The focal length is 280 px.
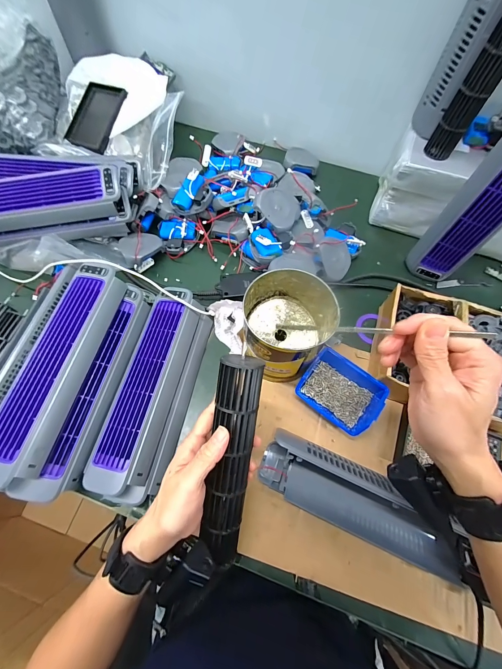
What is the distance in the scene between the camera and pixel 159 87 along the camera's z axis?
575 mm

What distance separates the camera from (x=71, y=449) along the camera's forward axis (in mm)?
336

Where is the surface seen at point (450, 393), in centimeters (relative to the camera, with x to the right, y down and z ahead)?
(14.0, 4.3, 19.7)

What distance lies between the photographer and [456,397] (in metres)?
0.20

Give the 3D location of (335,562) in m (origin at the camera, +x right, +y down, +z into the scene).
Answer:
(0.107, 0.291, 0.339)

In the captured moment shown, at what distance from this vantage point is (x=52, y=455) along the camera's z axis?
12.81 inches

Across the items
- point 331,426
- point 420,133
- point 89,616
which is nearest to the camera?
point 89,616

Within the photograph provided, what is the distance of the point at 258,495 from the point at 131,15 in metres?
0.99

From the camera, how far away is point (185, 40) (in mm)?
695

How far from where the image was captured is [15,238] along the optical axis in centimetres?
48.1

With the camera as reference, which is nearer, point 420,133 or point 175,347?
point 175,347

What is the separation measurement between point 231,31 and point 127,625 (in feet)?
3.66

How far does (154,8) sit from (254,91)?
0.874 feet

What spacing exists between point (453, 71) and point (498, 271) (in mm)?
342

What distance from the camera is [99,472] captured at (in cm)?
33.9

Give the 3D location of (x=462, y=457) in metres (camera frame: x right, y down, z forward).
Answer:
(0.154, 0.091, 0.201)

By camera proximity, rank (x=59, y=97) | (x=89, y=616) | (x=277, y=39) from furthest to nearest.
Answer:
(x=277, y=39) > (x=59, y=97) > (x=89, y=616)

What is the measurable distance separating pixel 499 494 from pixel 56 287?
547mm

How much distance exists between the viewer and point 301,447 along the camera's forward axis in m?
0.33

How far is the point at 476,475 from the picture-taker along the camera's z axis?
204 millimetres

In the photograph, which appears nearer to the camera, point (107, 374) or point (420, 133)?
point (107, 374)

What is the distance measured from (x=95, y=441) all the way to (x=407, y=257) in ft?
2.02

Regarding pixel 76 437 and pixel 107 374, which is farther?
pixel 107 374
